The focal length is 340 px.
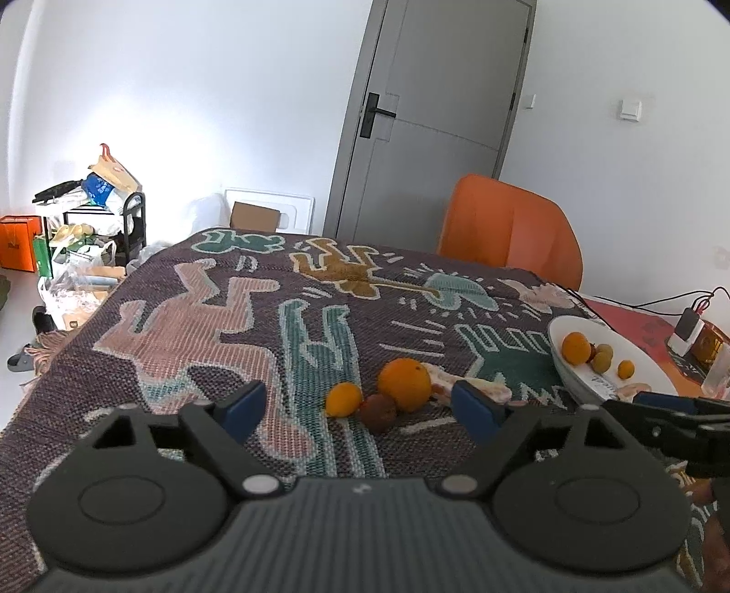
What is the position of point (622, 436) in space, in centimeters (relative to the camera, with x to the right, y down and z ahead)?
(7.2, 3.6, 6.7)

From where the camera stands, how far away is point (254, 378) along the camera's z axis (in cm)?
23.6

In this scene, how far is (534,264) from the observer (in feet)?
2.83

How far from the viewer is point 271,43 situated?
1224mm

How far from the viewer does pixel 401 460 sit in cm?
20.3

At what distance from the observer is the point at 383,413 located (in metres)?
0.21

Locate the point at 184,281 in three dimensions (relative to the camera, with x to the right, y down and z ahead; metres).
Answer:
(-0.193, -0.026, 0.336)

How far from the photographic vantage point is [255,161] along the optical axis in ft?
4.98

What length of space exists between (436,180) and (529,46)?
1.02m

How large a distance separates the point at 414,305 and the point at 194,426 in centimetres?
33.6

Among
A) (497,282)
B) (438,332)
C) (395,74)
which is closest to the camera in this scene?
(438,332)

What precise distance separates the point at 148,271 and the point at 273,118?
4.596 feet

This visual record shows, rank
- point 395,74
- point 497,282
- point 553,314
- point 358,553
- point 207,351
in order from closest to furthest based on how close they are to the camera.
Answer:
point 358,553 → point 207,351 → point 553,314 → point 497,282 → point 395,74

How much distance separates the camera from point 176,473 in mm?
57

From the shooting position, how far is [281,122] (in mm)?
1439

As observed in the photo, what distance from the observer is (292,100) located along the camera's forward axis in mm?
1392

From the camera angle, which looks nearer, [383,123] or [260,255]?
[260,255]

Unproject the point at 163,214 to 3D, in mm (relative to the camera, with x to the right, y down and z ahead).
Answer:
(-1059, -487, 1558)

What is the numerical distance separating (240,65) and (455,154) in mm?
1197

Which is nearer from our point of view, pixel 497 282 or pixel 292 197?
pixel 497 282

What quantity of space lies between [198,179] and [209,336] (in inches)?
62.10

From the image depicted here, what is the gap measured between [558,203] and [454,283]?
1.13 m

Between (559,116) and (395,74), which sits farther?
(395,74)
